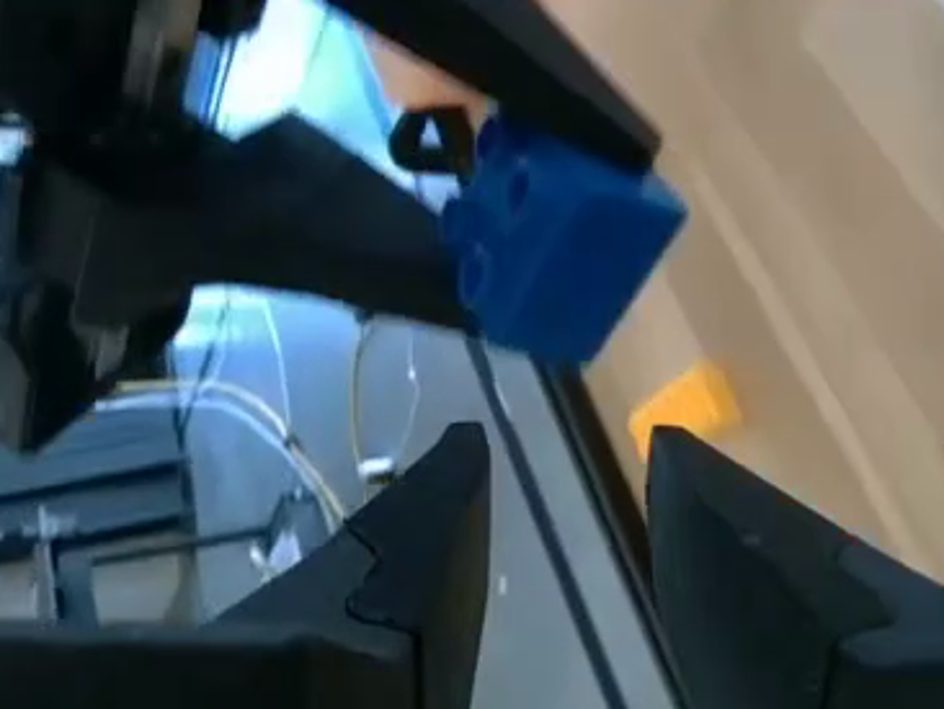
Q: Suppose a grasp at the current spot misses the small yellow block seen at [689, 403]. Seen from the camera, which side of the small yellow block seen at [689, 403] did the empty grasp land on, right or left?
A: Left.
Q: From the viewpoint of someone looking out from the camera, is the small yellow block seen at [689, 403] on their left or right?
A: Right.
